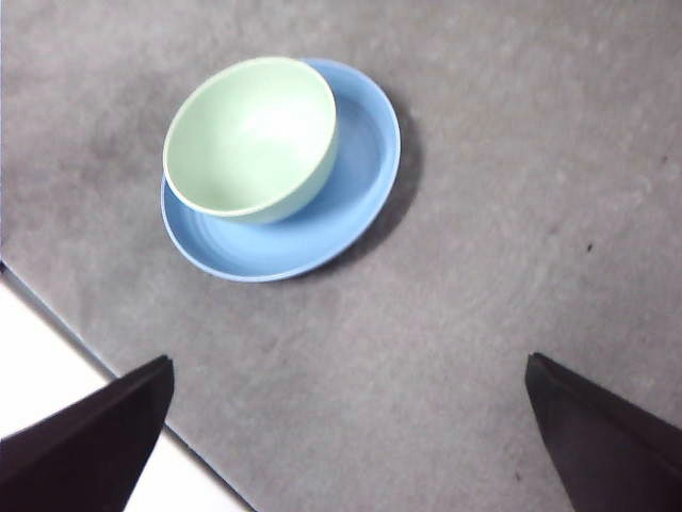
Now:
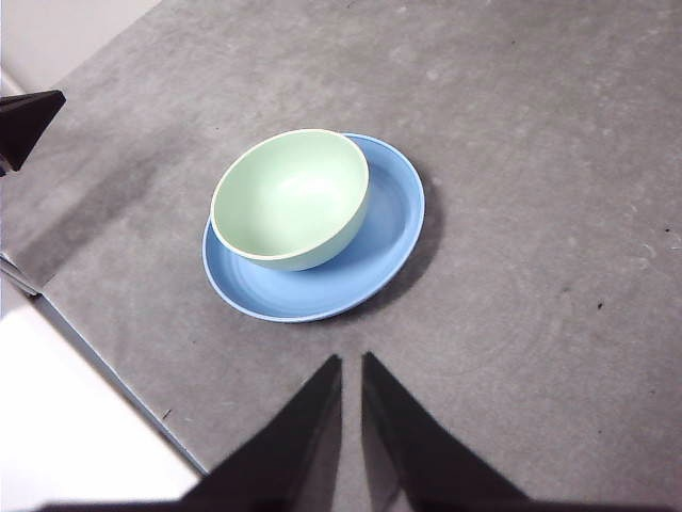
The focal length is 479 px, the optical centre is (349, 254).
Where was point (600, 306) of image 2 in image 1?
[590, 248]
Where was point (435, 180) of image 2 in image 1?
[412, 113]
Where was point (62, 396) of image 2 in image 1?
[31, 366]
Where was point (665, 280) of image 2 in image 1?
[661, 216]
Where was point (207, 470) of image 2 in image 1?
[185, 437]
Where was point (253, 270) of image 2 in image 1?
[217, 225]
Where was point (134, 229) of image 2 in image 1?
[89, 182]
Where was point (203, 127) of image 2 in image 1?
[153, 59]
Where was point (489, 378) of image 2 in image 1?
[472, 330]
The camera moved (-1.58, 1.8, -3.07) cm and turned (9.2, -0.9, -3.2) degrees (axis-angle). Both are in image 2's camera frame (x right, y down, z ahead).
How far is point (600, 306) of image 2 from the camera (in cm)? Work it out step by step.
Same point in image 1: (590, 248)
Lens distortion: small
Without the rotation = (590, 248) rotated by (-9.2, 0.9, 3.2) degrees = (601, 340)
Parallax in y = 340 − 306 = 34 px
Pixels from centre = 340 − 254 = 86 px
Depth = (focal length × move down − pixels from centre × move ahead) ÷ parallax = (479 × 1.8 − 86 × (-3.07)) ÷ 34 = (862.2 − (-264.02)) ÷ 34 = 1126.22 ÷ 34 = 33.1 cm
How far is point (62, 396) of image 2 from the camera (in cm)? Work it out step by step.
Same point in image 1: (31, 366)
Lens distortion: small
Without the rotation = (31, 366) rotated by (-9.2, 0.9, 3.2) degrees = (18, 430)
Parallax in x = 18 − 62 = -44 px
Pixels from centre = 18 − 349 = -331 px
Depth = (focal length × move right − pixels from centre × move ahead) ÷ parallax = (479 × (-1.58) − (-331) × (-3.07)) ÷ (-44) = (-756.82 − 1016.17) ÷ (-44) = -1772.99 ÷ (-44) = 40.3 cm
